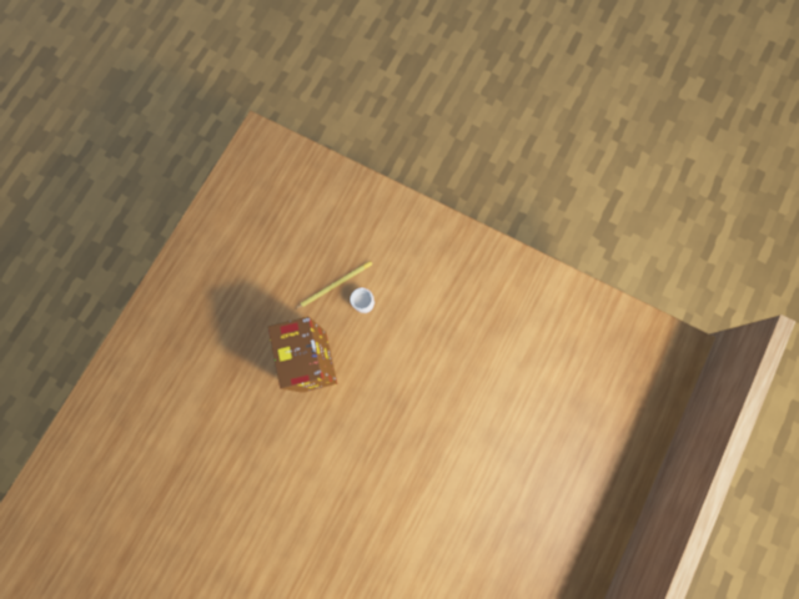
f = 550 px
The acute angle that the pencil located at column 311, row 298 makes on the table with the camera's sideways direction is 32°.
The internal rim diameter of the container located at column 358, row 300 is 33mm.
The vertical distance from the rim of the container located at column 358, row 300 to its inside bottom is 27mm.
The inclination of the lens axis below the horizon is 78°.
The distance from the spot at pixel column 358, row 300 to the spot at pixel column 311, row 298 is 79mm.
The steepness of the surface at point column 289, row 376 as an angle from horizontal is 0°.
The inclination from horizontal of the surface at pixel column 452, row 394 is 0°.
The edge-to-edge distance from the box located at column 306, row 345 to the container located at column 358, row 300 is 60mm.
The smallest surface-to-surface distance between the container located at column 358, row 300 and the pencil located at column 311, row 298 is 31mm.
